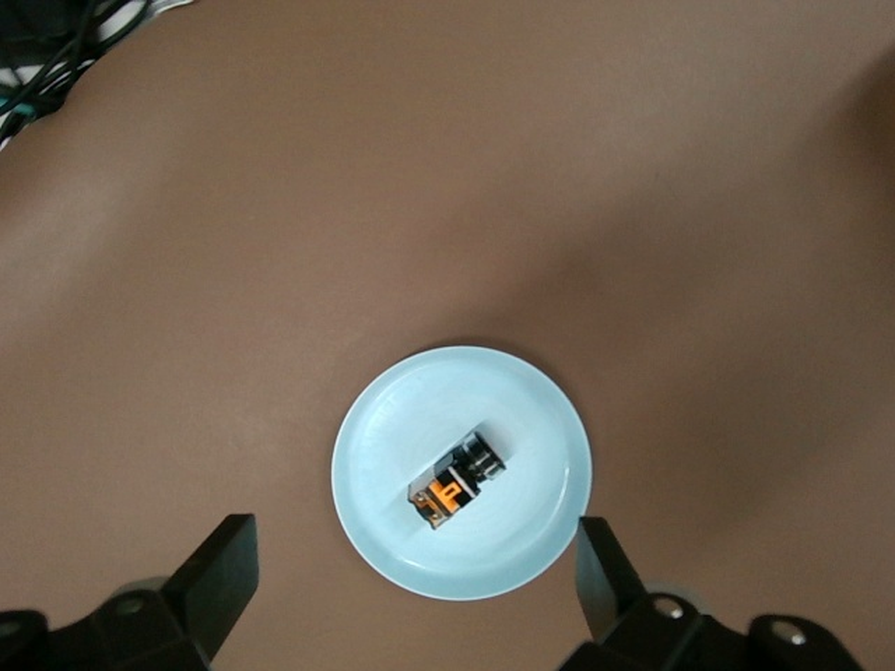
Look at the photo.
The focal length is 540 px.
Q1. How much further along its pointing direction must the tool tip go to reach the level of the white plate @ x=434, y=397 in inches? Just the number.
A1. 9.1

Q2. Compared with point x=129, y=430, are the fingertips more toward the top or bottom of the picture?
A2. bottom

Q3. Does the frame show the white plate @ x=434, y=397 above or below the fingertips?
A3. above

